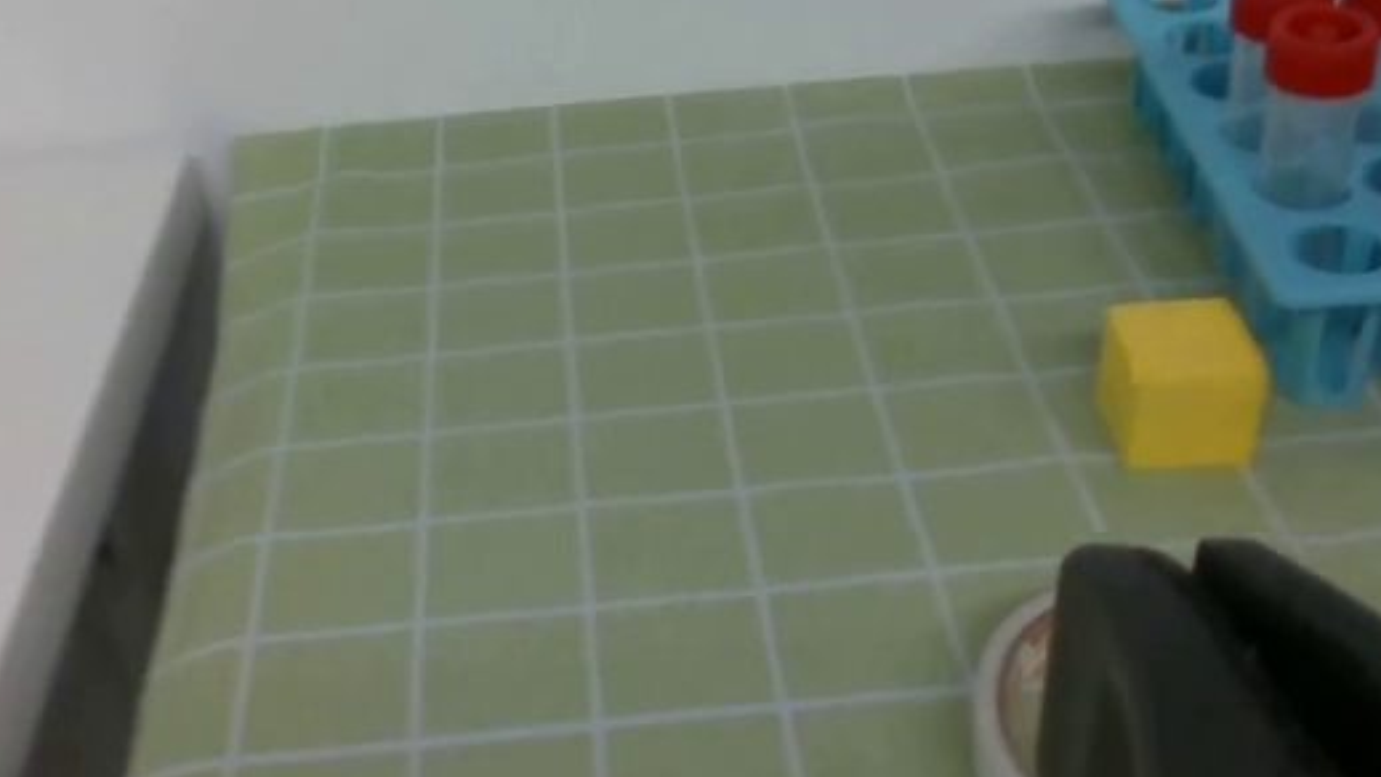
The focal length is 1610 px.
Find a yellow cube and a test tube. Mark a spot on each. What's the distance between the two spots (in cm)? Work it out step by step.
Yellow cube: pixel (1182, 373), depth ≈ 47.6 cm
Test tube: pixel (1318, 67), depth ≈ 47.5 cm
Difference across the image ≈ 9.7 cm
Depth difference = 47.6 − 47.5 = 0.1 cm
Total distance = √(difference across the image² + depth difference²) = √(9.7² + 0.1²) = 9.7 cm
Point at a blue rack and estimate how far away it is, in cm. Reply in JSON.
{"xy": [1318, 275], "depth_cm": 48.4}
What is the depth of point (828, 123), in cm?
68.8
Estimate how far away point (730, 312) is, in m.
0.58
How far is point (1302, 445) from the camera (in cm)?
49.7
